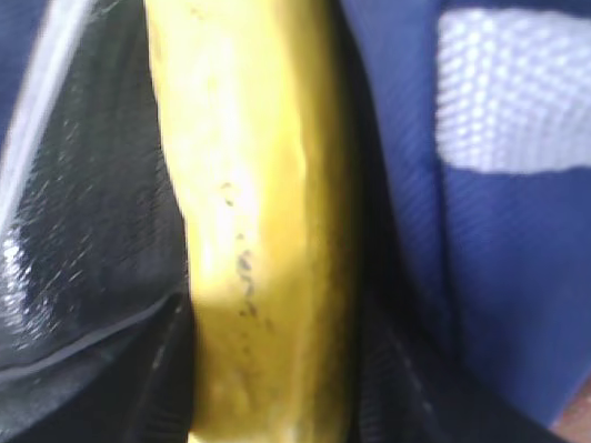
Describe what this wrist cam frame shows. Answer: A close-up of a yellow banana with brown spots, with dark gripper fingers at the bottom edge and dark and blue fabric, possibly a bag, around it.
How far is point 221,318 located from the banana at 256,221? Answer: about 1.9 centimetres
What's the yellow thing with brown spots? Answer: a banana
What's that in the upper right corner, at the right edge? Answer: a white woven strip on blue fabric, maybe a strap
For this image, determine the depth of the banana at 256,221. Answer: about 9.0 centimetres
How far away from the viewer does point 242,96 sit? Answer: about 8.6 centimetres
